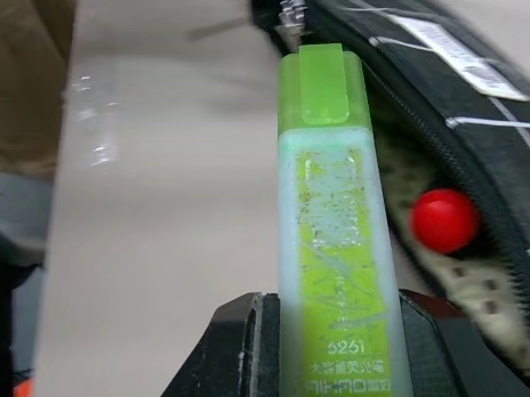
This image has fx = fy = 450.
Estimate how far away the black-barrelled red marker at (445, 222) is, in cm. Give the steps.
Real size: about 2.3 cm
Edges: (425, 192), (462, 248)
Size in pixels = sqrt((462 - 425)^2 + (248 - 192)^2) = 67 px
Distance = focal length * real size / size in pixels = 450 * 2.3 / 67 = 15.4 cm
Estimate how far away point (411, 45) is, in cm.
16.4
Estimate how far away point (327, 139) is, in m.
0.115
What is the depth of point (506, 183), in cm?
13.4
